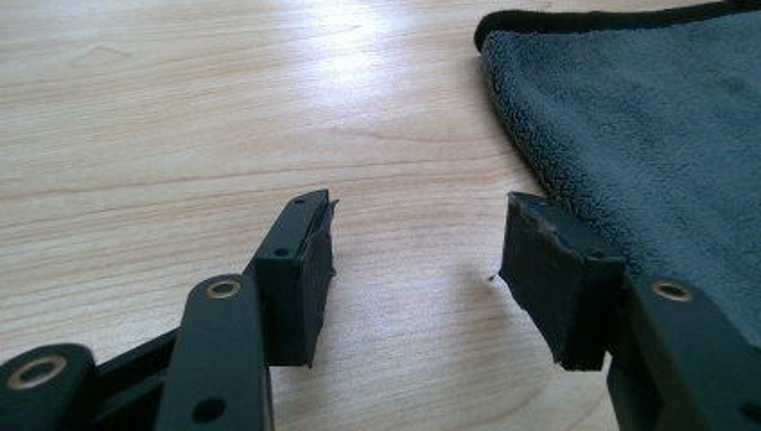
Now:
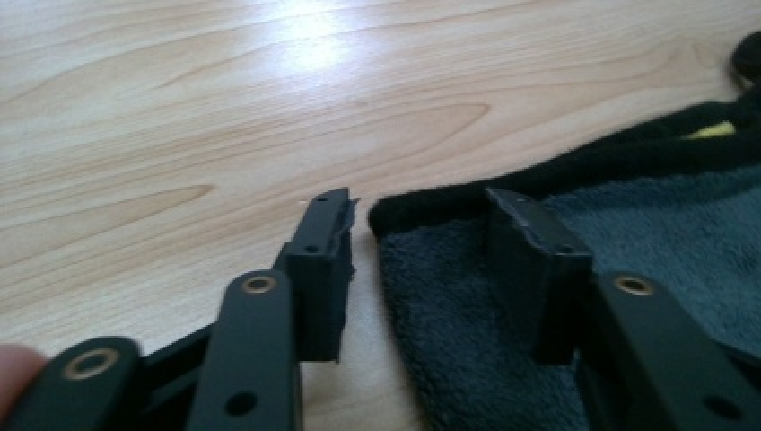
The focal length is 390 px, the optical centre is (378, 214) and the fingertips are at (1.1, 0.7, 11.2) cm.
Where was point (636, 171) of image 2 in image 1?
[657, 23]
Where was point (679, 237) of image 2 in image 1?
[689, 71]
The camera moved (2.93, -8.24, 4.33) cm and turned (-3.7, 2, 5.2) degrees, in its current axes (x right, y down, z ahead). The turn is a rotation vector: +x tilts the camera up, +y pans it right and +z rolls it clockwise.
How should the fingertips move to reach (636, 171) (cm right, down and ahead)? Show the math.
Match in image 1: (657, 23)
Lens distortion: small
Corrected for the turn = (657, 23) rotated by (3.7, -2, -5.2) degrees = (627, -29)
Shift in y = -29 - 171 = -200 px
Pixels from centre = -29 - 214 = -243 px
Depth = (focal length · move down - pixels from centre · move ahead) / shift = (390 · (-8.24) - (-243) · 4.33) / (-200) = (-3213.6 - (-1052.19)) / (-200) = -2161.41 / (-200) = 10.8 cm
Right of the camera = (x - centre x) · depth / focal length = (636 - 378) · 10.8 / 390 = 7.1 cm
Down from the camera = (y - centre y) · depth / focal length = (171 - 214) · 10.8 / 390 = -1.2 cm
Offset = (right, down, depth) - fingertips = (7.1, -1.2, 10.8) - (1.1, 0.7, 11.2) = (6.0, -1.9, -0.4) cm
Would closing now pinch that exact spot? no
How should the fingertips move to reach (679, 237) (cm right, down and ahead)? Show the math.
Match in image 1: (689, 71)
Lens distortion: small
Corrected for the turn = (689, 71) rotated by (3.7, -2, -5.2) degrees = (660, 19)
Shift in y = 19 - 237 = -218 px
Pixels from centre = 19 - 214 = -195 px
Depth = (focal length · move down - pixels from centre · move ahead) / shift = (390 · (-8.24) - (-195) · 4.33) / (-218) = (-3213.6 - (-844.35)) / (-218) = -2369.25 / (-218) = 10.9 cm
Right of the camera = (x - centre x) · depth / focal length = (679 - 378) · 10.9 / 390 = 8.4 cm
Down from the camera = (y - centre y) · depth / focal length = (237 - 214) · 10.9 / 390 = 0.6 cm
Offset = (right, down, depth) - fingertips = (8.4, 0.6, 10.9) - (1.1, 0.7, 11.2) = (7.3, -0.1, -0.3) cm
Would closing now pinch that exact spot? no
